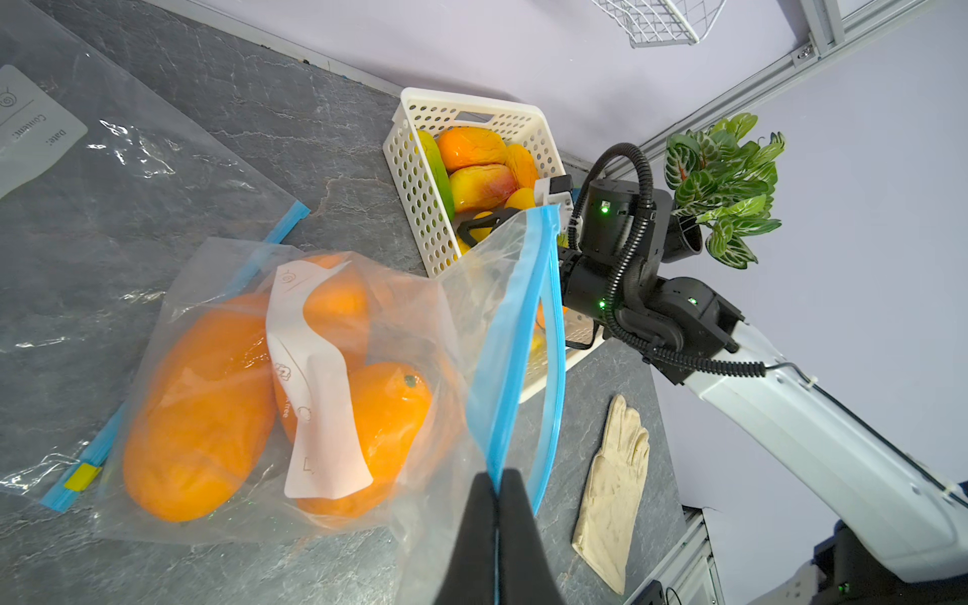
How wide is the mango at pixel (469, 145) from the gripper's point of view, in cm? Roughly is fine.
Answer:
5 cm
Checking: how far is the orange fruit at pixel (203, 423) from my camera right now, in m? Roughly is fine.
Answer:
0.20 m
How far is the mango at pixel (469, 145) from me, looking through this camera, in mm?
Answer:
432 mm
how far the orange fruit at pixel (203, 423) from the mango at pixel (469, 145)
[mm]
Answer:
371 mm
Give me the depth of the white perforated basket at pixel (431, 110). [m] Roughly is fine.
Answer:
0.40 m
